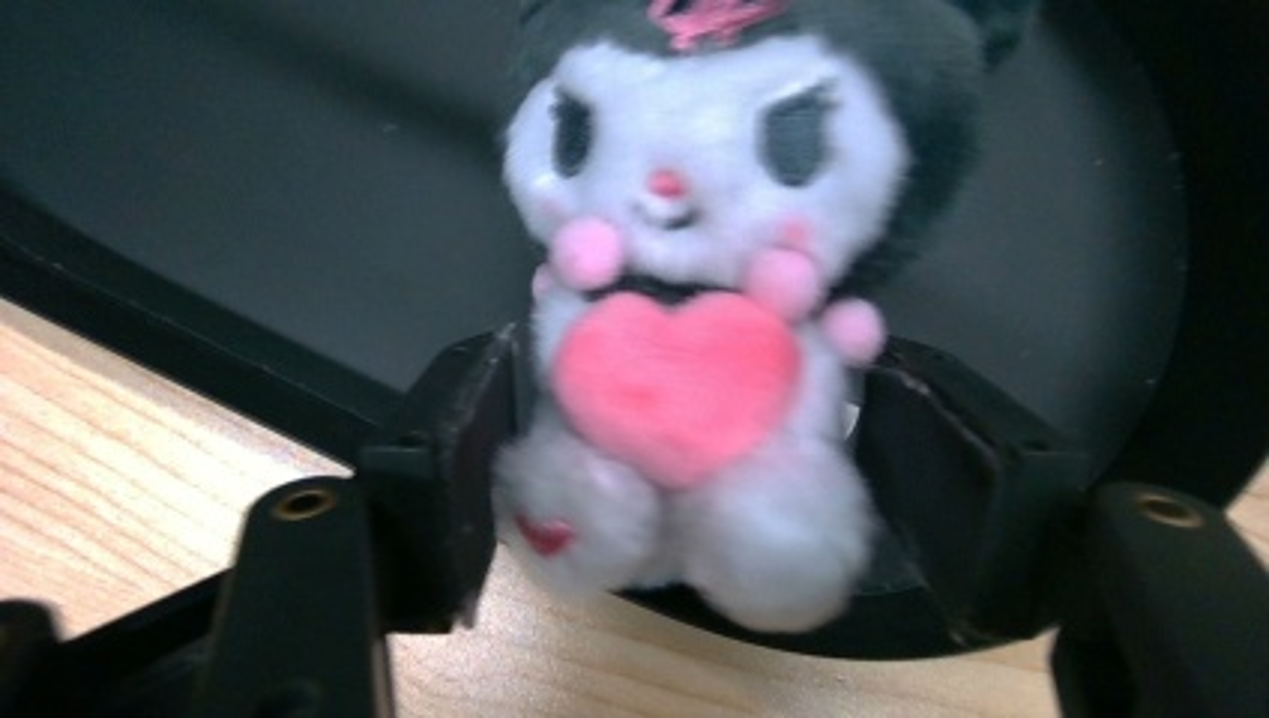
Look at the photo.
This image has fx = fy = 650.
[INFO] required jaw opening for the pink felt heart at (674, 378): 0.027 meters.
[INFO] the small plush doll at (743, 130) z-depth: 0.085 meters.
